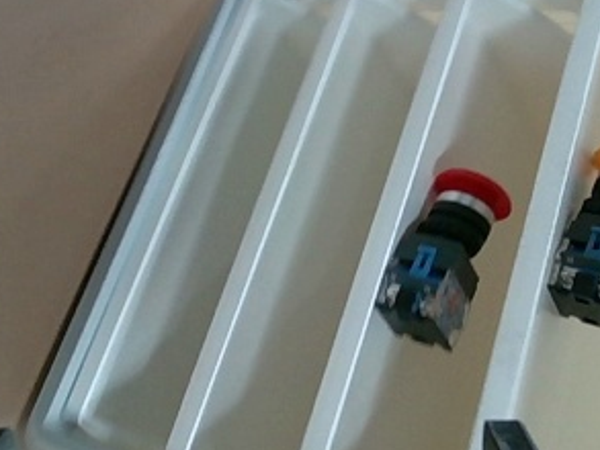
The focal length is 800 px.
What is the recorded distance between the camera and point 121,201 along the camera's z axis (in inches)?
16.94

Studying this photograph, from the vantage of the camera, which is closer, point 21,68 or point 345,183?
point 21,68

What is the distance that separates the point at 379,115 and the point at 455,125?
0.046 m

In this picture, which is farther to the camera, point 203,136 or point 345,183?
point 203,136

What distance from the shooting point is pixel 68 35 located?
1.242ft

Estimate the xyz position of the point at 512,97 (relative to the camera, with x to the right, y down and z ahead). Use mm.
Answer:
(109, -66, 401)

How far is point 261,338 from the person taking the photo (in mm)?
383

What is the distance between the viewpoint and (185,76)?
0.439 metres

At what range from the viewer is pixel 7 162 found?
1.196 feet

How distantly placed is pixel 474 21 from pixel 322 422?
7.95 inches

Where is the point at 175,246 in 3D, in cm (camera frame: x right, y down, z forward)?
(-6.7, 1.1, 42.9)

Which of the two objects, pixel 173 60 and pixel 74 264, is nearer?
pixel 74 264

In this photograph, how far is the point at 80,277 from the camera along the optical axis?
415mm

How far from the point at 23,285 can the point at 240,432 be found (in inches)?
4.96

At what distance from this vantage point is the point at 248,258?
0.377 metres

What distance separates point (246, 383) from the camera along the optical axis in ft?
1.232

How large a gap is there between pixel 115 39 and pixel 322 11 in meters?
0.114

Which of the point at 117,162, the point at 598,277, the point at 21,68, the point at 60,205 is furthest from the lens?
the point at 117,162

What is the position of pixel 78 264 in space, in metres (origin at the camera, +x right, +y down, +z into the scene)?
(-0.113, 0.020, 0.411)

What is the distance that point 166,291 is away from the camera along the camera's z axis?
0.424m

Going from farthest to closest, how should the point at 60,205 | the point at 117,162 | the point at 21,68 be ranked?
the point at 117,162 > the point at 60,205 > the point at 21,68

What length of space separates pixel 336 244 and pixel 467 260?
0.066 meters
